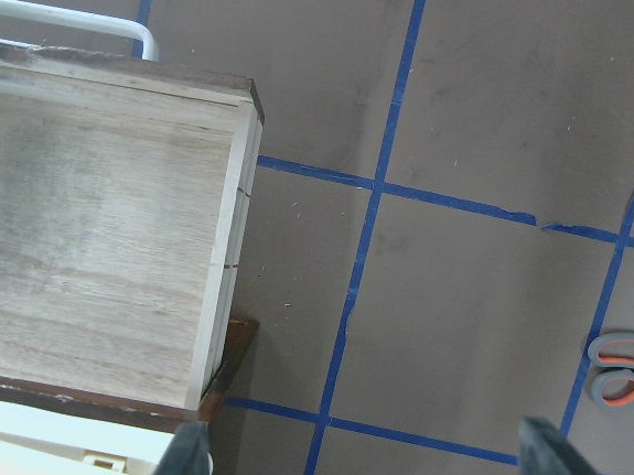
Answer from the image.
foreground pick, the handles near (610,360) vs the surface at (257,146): surface at (257,146)
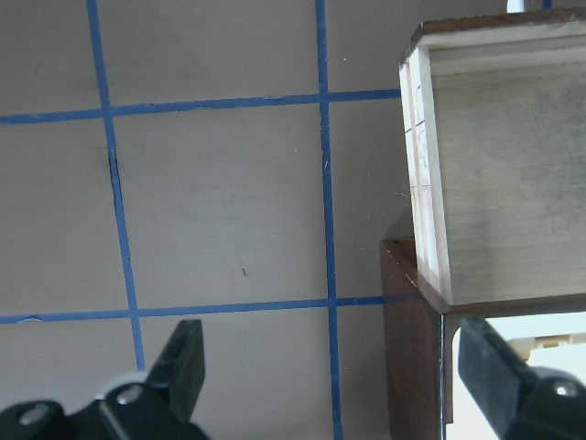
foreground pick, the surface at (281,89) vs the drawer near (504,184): drawer near (504,184)
